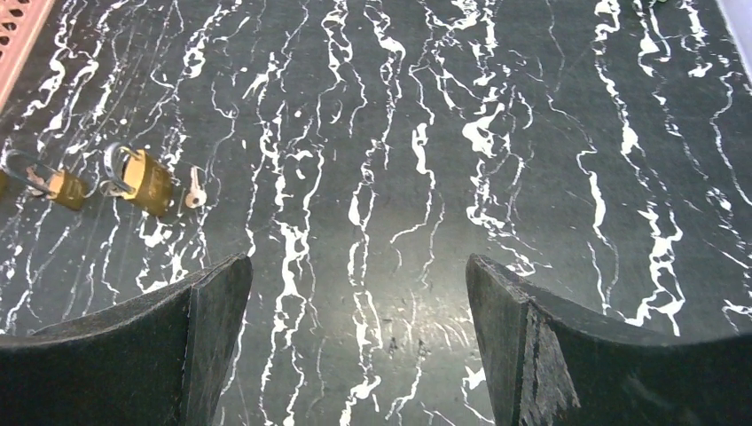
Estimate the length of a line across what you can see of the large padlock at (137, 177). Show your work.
True size ≈ 4.0 cm
Edge pixels: (122, 196), (153, 160)
Apparent size = √((153 - 122)² + (196 - 160)²) = 48 px
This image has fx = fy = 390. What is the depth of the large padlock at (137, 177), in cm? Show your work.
Distance = focal length · true size / apparent size = 390 · 4.0 / 48 = 32.5 cm
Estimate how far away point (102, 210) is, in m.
0.359
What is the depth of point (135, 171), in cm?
32.3
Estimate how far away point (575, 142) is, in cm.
33.1
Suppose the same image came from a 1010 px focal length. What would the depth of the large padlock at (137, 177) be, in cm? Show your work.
Distance = focal length · true size / apparent size = 1010 · 4.0 / 48 = 84.2 cm
